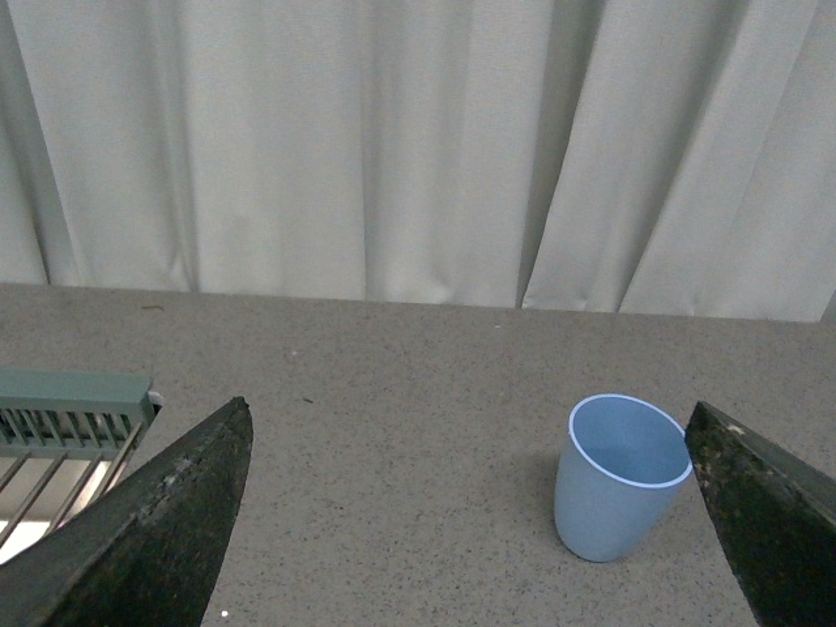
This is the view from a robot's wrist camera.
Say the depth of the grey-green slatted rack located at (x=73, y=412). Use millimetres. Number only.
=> 471
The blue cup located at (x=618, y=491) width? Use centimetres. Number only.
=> 7.7
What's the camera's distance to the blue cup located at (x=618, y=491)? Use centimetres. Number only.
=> 32.0
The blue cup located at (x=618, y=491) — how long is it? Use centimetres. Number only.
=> 12.0
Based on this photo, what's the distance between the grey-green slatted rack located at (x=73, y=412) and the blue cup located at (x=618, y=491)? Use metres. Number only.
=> 0.463
